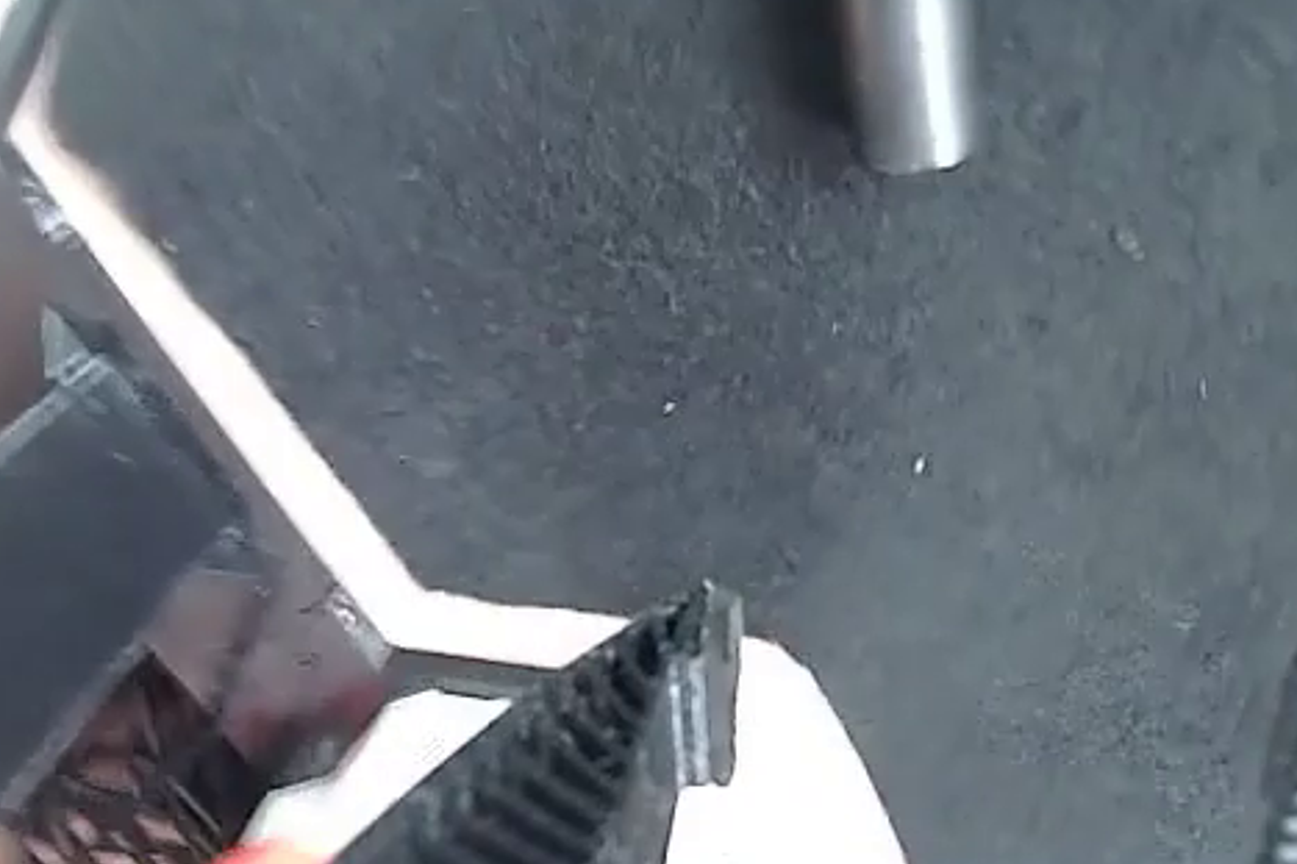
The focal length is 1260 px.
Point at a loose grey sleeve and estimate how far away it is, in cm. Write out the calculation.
Pixel: (904, 20)
Edges: (837, 30), (970, 18)
Size in pixels = √((970 - 837)² + (30 - 18)²) = 134 px
Real size ≈ 1.8 cm
Depth = focal length · real size / size in pixels = 1260 · 1.8 / 134 = 16.9 cm
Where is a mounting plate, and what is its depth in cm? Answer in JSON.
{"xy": [218, 440], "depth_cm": 20.8}
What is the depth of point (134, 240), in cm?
19.3
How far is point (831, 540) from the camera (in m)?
0.21
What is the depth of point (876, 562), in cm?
21.3
